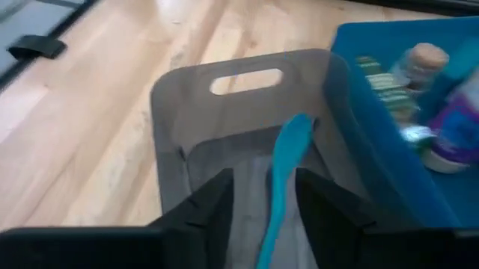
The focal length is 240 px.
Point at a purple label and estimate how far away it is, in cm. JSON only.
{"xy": [454, 125], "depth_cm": 18.3}
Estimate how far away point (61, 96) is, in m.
0.245
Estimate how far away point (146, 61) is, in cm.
28.0
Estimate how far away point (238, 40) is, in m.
0.310
